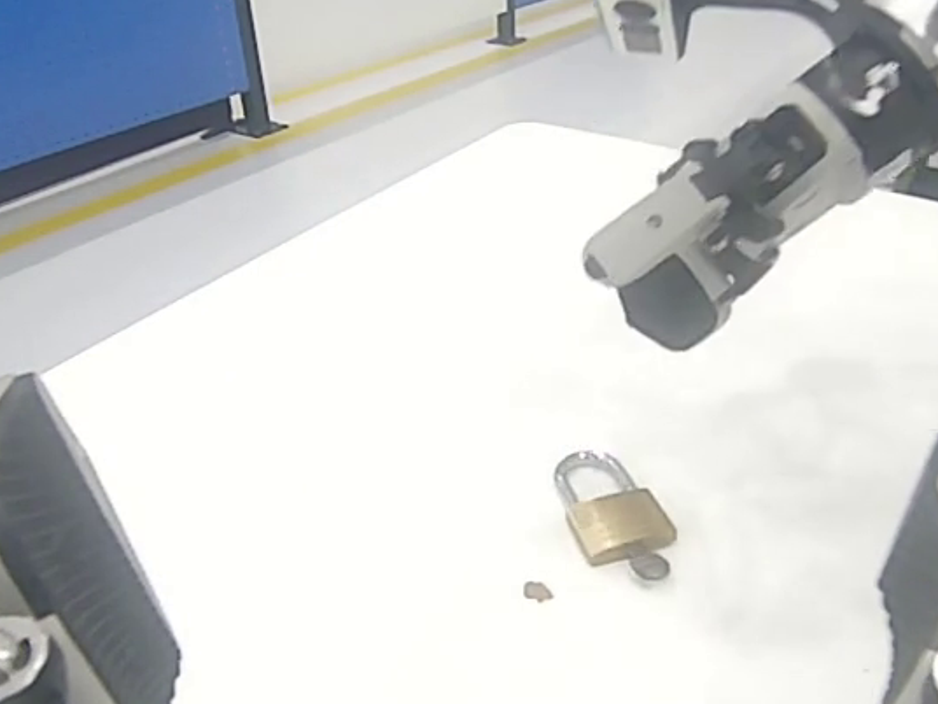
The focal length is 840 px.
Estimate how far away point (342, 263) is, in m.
0.632
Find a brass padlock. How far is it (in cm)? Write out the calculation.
Location: (620, 526)
Edge pixels: (577, 542), (651, 492)
Size in the image = √((651 − 577)² + (542 − 492)²) = 89 px
Physical size ≈ 4.5 cm
Depth = focal length × physical size / size in the image = 840 × 4.5 / 89 = 42.5 cm
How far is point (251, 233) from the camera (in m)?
2.085
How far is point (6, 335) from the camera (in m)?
1.674
